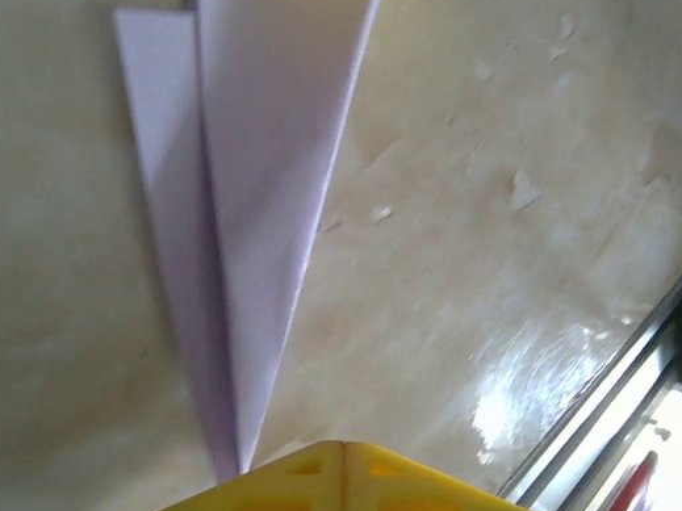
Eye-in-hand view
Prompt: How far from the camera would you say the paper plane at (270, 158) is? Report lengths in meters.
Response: 0.112 m

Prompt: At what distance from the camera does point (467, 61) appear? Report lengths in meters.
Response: 0.146 m

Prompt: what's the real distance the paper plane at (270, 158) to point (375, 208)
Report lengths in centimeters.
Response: 3.3 cm

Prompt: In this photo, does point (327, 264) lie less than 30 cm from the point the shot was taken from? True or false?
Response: true

